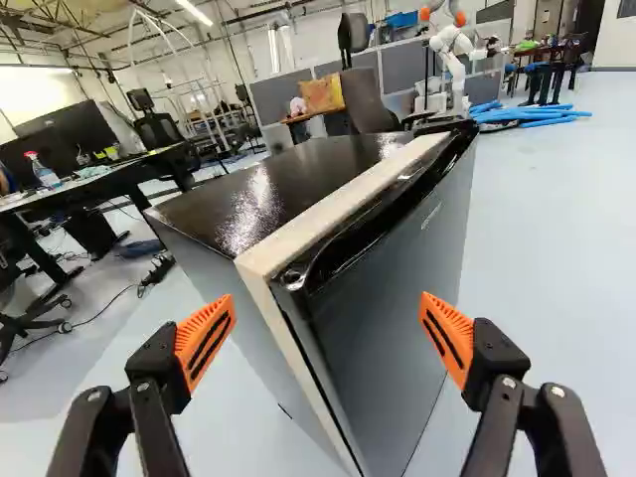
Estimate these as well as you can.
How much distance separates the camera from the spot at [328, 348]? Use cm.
21.0 cm

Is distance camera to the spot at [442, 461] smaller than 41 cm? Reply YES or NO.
NO

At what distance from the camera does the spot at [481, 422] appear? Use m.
0.091 m

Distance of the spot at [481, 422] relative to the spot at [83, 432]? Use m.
0.151 m

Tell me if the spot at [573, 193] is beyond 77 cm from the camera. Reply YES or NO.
YES

